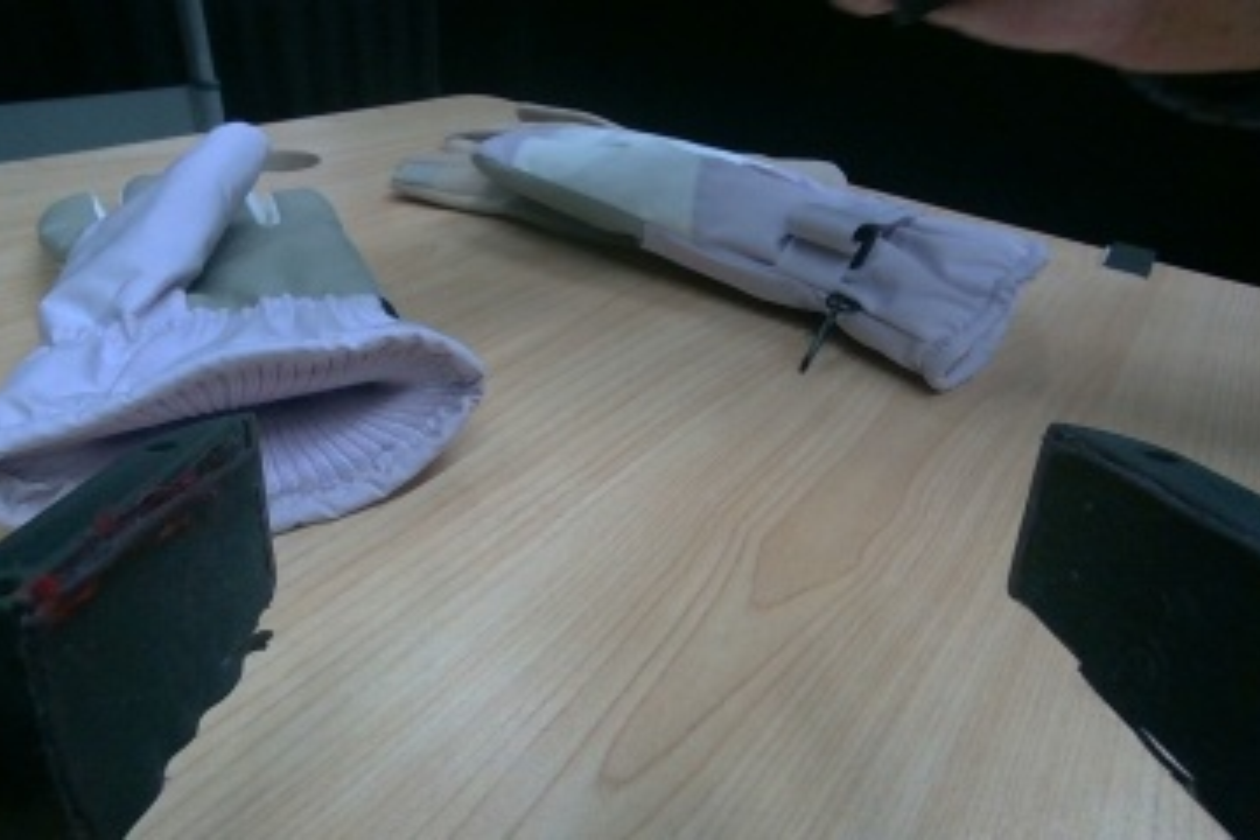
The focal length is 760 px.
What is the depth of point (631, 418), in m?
0.24
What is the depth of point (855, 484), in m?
0.22
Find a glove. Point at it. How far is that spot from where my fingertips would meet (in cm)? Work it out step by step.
Where the fingertips would meet: at (639, 464), depth: about 11.2 cm
Glove: at (824, 250), depth: about 28.2 cm
Ahead = object depth - fingertip depth = 28.2 - 11.2 = 17.0 cm
Right of the fingertips: about 8.5 cm
Down from the fingertips: about -7.0 cm
Distance = sqrt(ahead^2 + right^2 + down^2) = sqrt(17.0^2 + 8.5^2 + (-7.0)^2) = 20.3 cm
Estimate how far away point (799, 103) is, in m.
0.58
